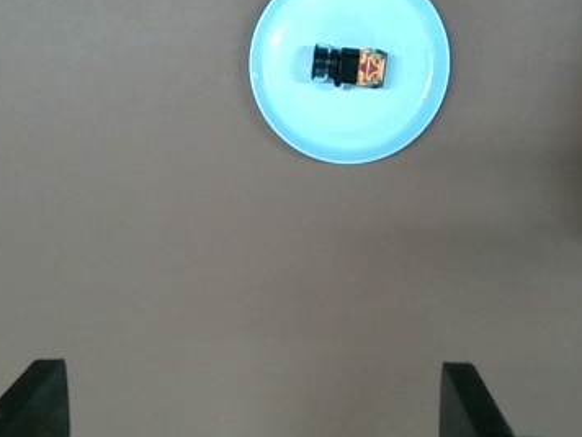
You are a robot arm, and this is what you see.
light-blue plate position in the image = column 396, row 108
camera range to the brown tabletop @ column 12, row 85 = 61 cm
